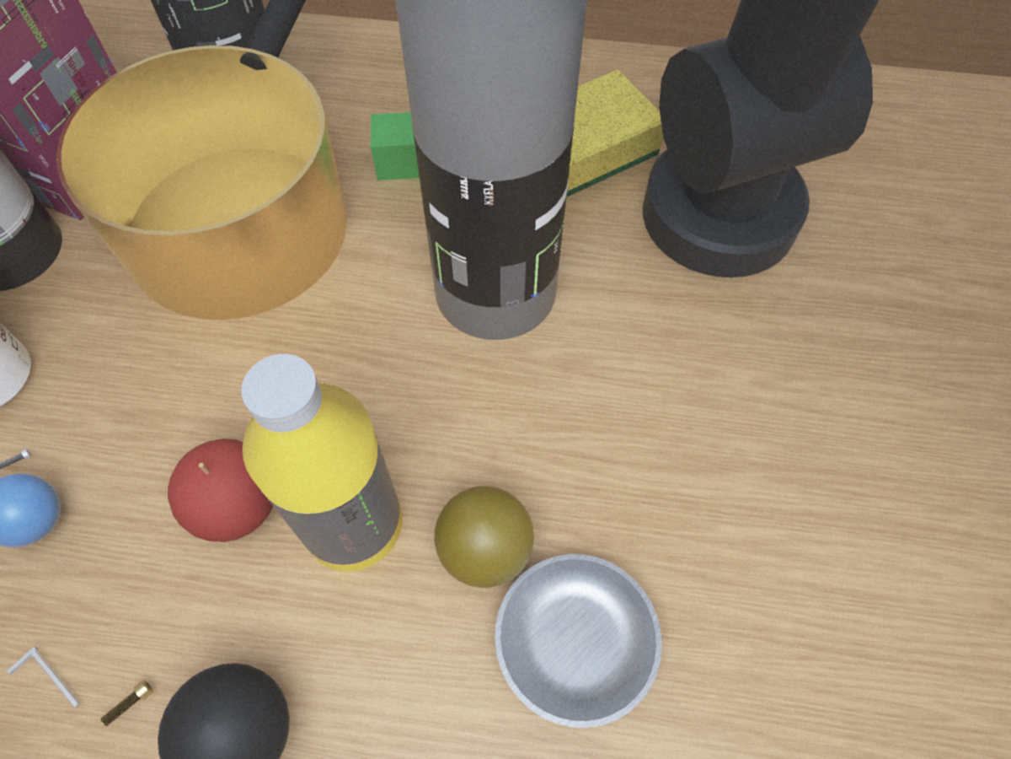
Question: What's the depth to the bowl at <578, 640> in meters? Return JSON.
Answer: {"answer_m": 0.43}

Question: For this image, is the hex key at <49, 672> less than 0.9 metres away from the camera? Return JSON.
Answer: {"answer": true}

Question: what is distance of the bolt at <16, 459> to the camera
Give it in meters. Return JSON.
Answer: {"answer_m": 0.48}

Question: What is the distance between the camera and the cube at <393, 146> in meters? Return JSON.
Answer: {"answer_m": 0.57}

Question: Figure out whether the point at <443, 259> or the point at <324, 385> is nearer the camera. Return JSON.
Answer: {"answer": "point at <324, 385>"}

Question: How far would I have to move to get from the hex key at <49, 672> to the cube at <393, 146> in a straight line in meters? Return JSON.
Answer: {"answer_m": 0.41}

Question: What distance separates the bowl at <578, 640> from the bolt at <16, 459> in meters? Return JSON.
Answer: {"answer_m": 0.37}

